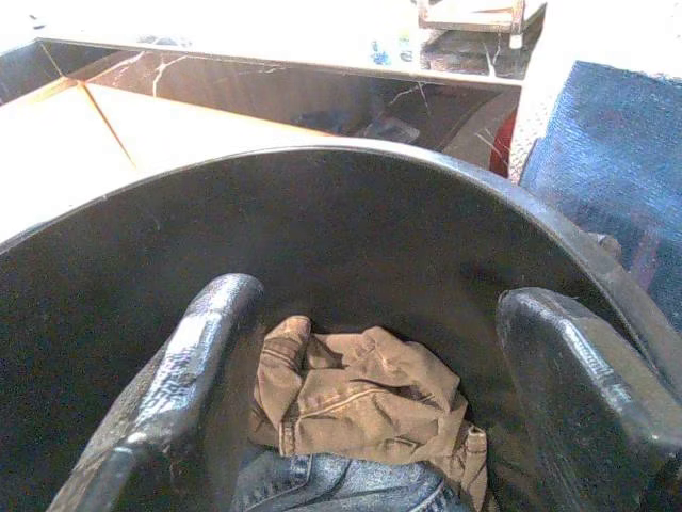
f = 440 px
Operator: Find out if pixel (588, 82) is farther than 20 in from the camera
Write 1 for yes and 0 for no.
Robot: 0
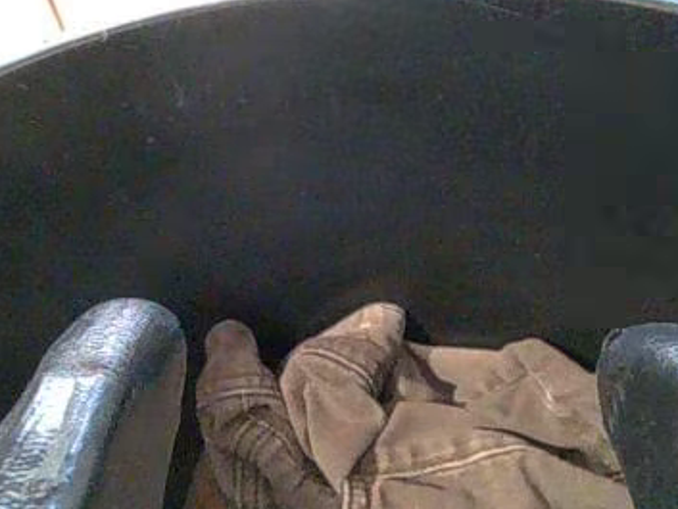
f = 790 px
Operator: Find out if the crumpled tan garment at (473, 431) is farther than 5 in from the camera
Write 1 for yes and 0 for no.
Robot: 1
